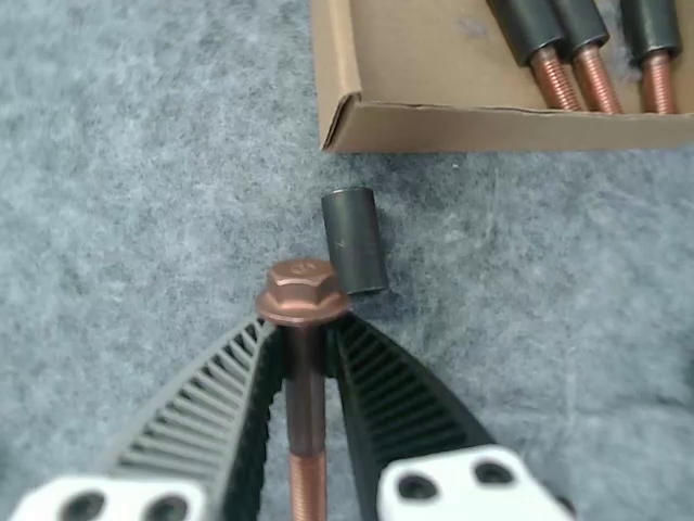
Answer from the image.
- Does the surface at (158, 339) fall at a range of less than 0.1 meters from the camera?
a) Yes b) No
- b
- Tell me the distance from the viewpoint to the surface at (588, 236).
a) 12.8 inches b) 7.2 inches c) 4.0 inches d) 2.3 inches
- b
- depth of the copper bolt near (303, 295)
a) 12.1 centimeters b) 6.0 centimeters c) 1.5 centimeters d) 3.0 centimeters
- a
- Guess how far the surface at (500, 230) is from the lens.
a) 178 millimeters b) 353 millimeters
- a
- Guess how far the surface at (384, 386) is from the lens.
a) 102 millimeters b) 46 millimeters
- a
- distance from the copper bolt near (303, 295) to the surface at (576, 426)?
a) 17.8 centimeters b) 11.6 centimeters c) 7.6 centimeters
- b
